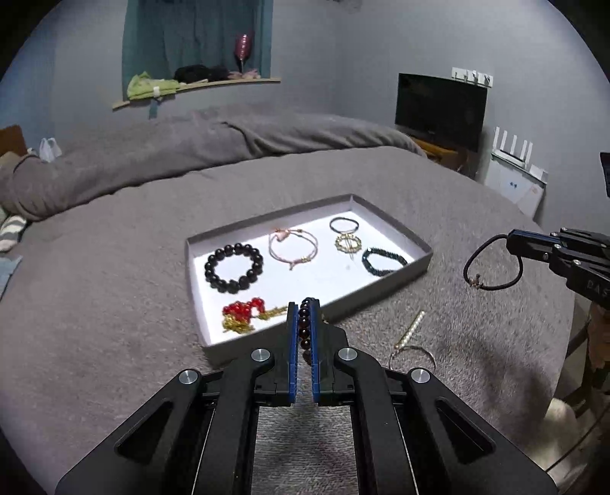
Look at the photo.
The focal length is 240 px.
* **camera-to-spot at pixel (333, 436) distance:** 14.4 cm
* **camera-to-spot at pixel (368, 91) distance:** 182.9 cm
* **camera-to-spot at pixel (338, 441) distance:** 14.0 cm
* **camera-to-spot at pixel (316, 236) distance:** 36.4 cm
